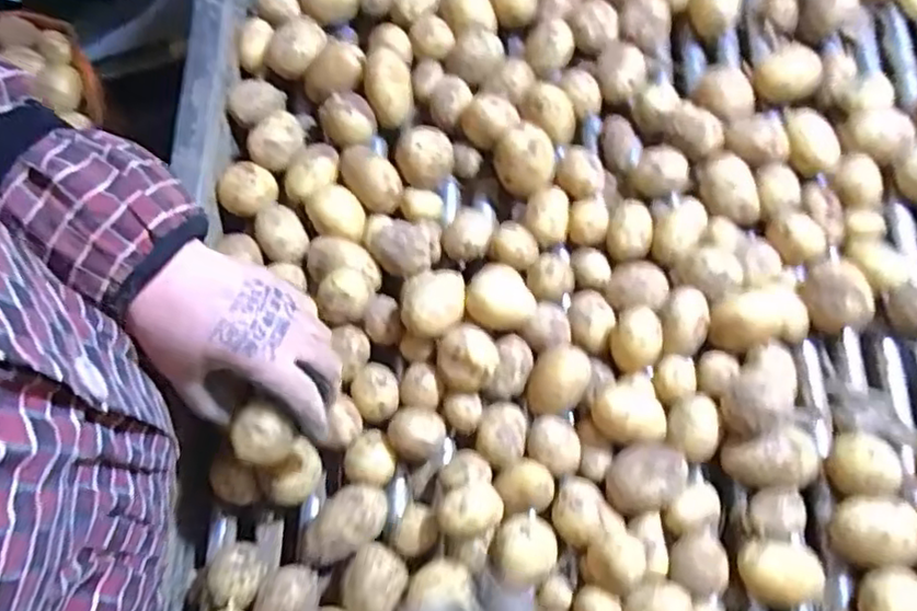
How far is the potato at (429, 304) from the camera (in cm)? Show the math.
Edge pixels: (432, 270), (432, 338)
True size ≈ 4.8 cm
Size in pixels = 338 - 270 = 68 px
Focal length ≈ 700 px
Distance from the camera = focal length * true size / size in pixels = 700 * 4.8 / 68 = 49.4 cm
